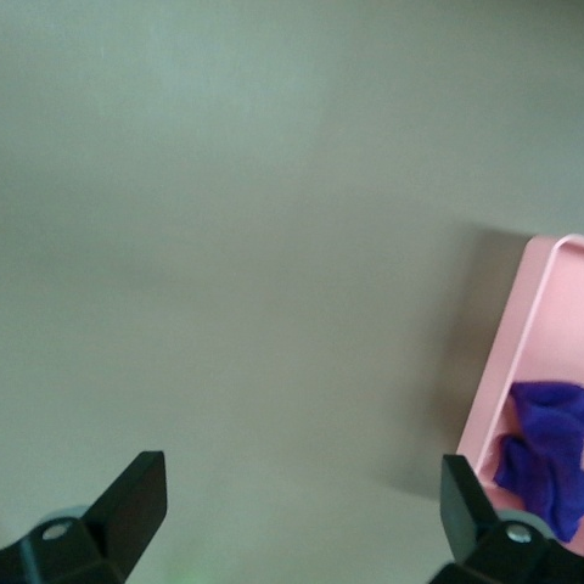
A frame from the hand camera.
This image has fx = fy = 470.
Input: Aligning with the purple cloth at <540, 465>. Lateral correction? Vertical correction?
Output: 0.235 metres to the right, 0.169 metres down.
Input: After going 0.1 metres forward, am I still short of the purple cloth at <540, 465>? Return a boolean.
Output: True
